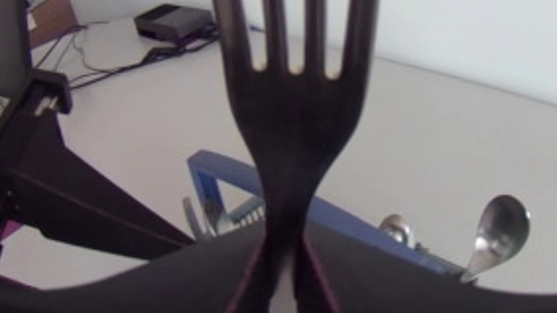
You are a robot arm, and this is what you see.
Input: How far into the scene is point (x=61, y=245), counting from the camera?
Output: about 59.2 cm
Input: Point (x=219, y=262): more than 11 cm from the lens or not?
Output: nope
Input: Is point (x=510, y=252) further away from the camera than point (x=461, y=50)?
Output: nope
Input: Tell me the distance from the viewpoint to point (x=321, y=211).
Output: about 26.1 cm
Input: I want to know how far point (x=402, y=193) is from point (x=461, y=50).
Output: about 32.4 cm
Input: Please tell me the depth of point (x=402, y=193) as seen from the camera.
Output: about 56.0 cm
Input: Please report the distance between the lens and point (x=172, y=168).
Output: about 69.7 cm
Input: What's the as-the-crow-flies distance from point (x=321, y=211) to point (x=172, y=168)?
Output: about 47.7 cm
